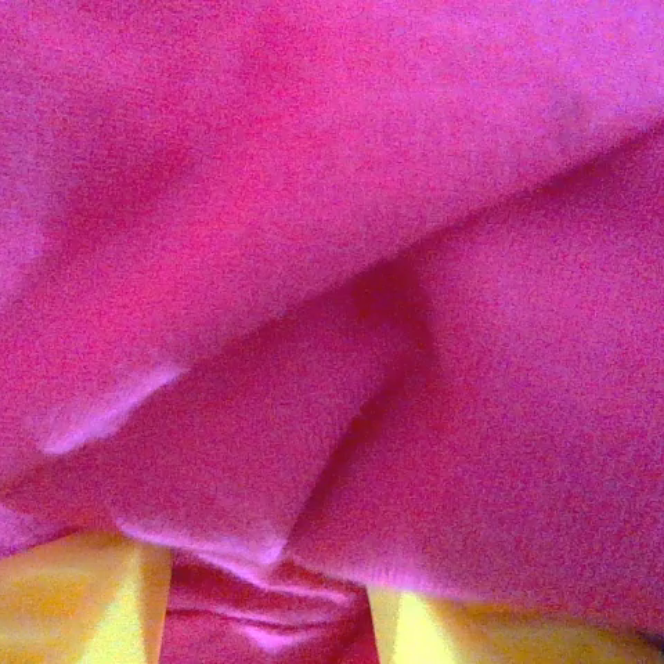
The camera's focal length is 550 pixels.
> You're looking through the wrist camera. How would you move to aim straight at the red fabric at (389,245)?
Right by 1.5 centimeters, up by 5.2 centimeters
